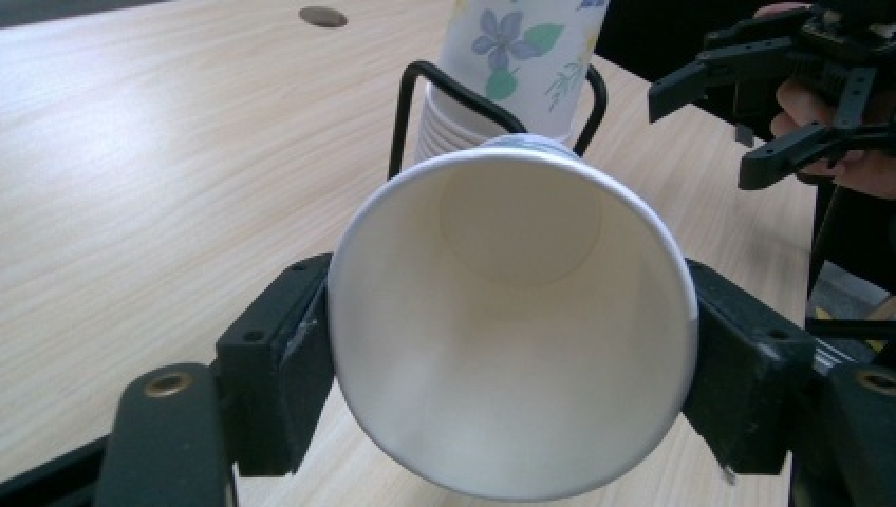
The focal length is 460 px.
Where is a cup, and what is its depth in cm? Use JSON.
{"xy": [512, 301], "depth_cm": 12.6}
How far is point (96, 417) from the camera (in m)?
0.191
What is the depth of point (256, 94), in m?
0.364
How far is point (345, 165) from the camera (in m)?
0.331
